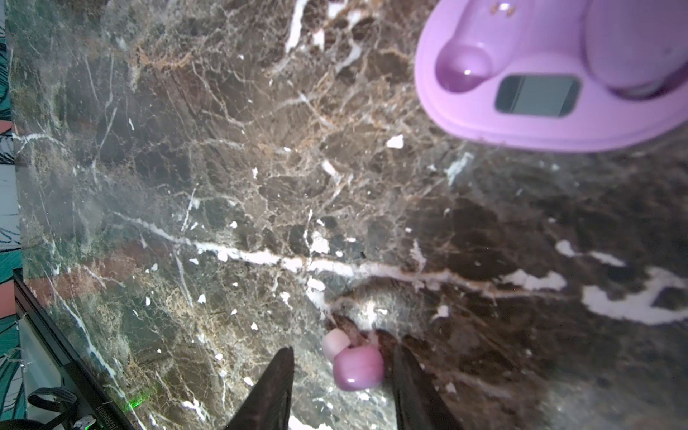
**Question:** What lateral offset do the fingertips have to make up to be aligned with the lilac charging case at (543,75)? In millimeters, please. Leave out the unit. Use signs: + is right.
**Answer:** 47

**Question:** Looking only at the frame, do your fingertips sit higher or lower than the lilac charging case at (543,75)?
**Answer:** lower

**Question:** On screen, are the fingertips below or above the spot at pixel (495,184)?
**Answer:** below

